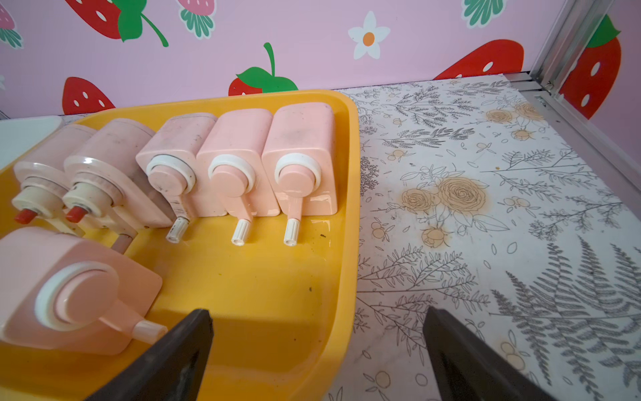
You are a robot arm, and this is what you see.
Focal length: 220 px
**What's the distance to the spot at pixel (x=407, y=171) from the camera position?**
24.1 cm from the camera.

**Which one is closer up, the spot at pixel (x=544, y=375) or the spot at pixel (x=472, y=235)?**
the spot at pixel (x=544, y=375)

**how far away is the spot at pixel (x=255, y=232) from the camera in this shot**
21.5 cm or so.

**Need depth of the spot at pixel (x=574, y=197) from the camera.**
Somewhere near 19.3 cm.

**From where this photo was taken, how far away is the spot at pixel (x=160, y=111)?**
I'd estimate 27.1 cm.

